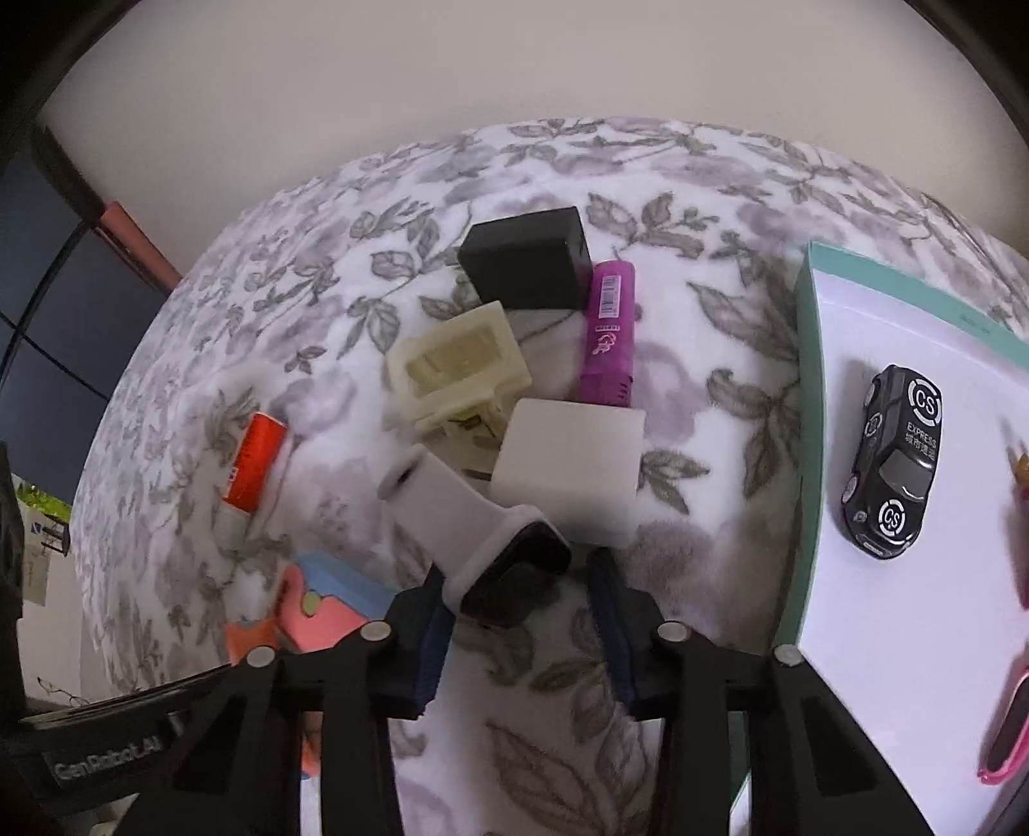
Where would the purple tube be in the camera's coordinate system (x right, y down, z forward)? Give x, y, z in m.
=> 0.031, -0.026, 0.142
